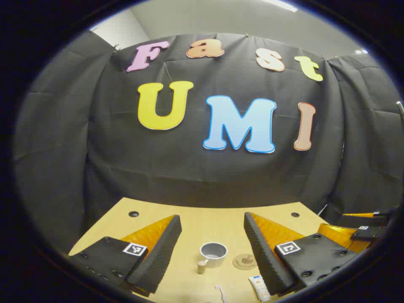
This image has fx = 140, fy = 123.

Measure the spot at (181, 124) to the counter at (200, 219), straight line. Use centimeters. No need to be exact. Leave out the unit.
56
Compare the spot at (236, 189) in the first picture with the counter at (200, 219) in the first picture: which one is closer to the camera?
counter at (200, 219) in the first picture
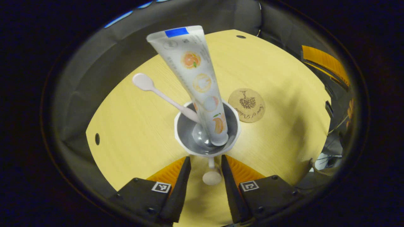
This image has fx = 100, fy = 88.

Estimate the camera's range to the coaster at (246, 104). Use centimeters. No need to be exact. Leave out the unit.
23
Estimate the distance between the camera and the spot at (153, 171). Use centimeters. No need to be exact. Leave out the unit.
20
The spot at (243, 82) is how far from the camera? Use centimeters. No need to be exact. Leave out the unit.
25
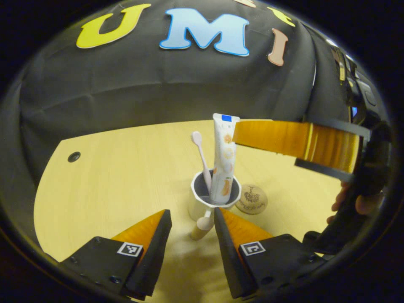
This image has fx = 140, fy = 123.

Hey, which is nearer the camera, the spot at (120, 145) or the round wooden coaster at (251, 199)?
round wooden coaster at (251, 199)
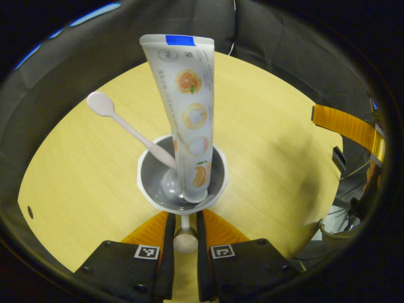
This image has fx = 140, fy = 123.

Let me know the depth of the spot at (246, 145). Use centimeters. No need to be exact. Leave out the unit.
26
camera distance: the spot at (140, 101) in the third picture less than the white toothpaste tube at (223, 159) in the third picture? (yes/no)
no
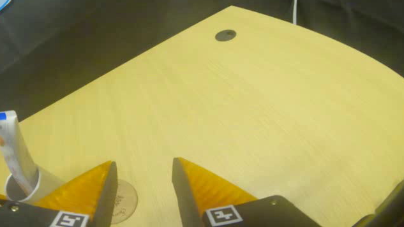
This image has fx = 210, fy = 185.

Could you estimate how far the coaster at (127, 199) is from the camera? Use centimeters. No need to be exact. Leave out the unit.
23
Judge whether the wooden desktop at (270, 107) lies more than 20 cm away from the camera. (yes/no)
yes
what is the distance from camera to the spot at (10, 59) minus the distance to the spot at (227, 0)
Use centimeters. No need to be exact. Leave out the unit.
-17
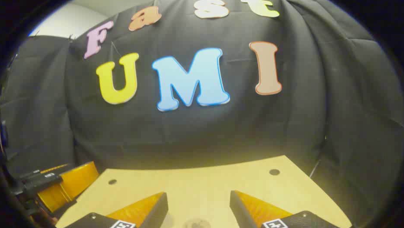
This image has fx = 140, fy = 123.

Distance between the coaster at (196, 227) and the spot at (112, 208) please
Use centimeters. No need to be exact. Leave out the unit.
34
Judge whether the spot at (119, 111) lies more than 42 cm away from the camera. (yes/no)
yes
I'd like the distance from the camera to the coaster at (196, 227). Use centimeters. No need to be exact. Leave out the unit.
27
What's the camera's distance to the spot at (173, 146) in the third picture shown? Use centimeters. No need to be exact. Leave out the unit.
43
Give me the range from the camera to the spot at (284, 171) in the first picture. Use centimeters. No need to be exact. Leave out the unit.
65
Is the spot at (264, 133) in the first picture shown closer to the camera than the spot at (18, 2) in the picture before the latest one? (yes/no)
no
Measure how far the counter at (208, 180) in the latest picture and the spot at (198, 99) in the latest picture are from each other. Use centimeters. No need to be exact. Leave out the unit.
41
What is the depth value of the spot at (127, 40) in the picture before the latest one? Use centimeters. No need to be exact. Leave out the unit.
51
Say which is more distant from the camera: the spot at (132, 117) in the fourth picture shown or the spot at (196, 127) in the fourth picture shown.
spot at (132, 117) in the fourth picture shown
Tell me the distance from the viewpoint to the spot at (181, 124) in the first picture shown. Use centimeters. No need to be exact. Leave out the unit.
69
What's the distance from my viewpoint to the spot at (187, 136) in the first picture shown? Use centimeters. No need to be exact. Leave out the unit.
69
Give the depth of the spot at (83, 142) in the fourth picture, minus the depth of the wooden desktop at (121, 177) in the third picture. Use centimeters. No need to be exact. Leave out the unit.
-8
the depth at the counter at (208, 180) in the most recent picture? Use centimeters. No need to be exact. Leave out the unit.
54
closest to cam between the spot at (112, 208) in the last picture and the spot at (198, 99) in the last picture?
spot at (112, 208) in the last picture
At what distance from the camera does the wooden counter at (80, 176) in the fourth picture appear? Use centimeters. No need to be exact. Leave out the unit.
19
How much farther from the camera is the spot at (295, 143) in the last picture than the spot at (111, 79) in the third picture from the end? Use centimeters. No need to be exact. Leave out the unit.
32
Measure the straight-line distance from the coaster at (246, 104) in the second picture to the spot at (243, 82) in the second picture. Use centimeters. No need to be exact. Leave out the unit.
8
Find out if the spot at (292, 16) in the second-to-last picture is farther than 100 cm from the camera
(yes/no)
no
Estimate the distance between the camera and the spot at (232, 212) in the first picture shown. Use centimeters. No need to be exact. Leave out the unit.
63
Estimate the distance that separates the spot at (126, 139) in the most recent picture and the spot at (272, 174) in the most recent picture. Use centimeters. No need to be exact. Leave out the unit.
78
